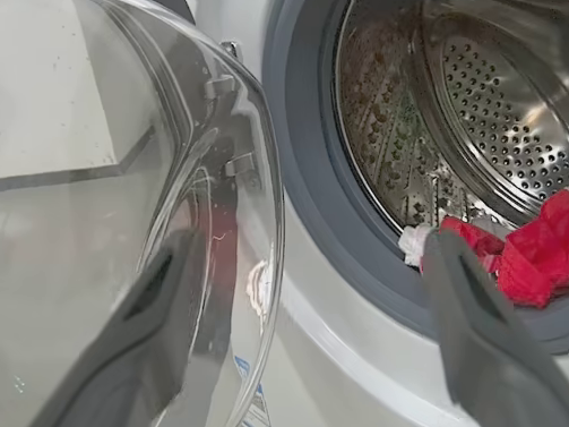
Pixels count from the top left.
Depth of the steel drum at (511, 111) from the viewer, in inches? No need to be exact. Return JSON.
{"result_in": 26}
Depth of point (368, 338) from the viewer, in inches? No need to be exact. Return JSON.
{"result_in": 20}
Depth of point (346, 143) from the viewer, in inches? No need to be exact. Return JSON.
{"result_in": 21}
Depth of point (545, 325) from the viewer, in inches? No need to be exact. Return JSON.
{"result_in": 14}
